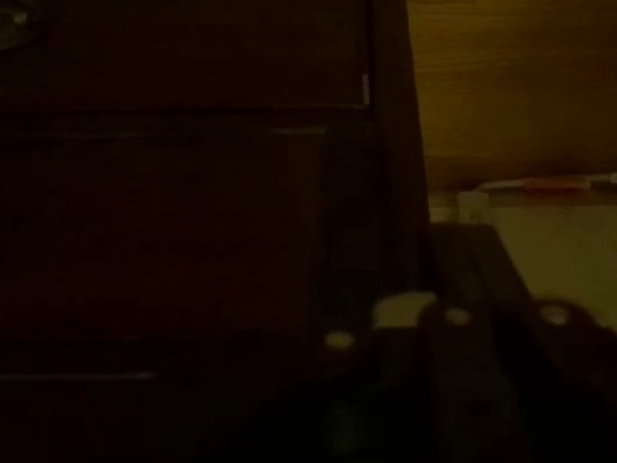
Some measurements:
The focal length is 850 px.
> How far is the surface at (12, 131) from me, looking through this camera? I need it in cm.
40.2
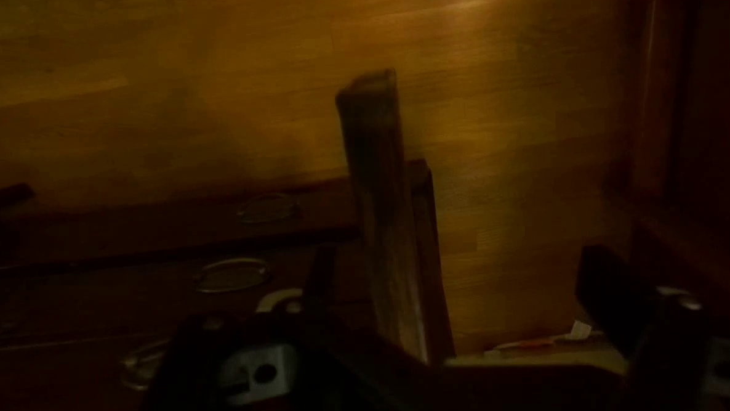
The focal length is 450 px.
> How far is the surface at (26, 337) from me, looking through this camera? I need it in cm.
50.9
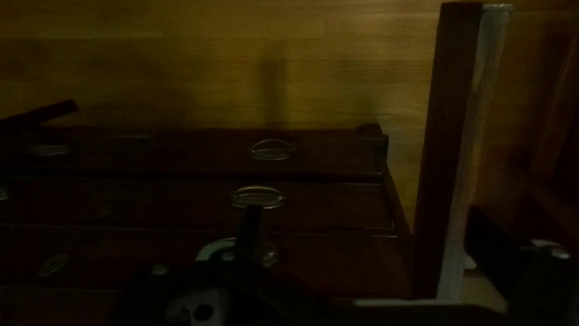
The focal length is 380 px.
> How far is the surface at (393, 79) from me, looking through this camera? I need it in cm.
100.2
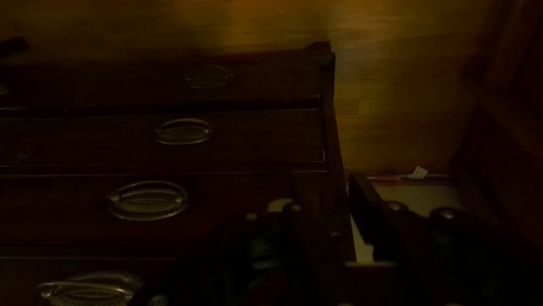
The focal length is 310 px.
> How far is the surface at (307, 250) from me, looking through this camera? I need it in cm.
9.3
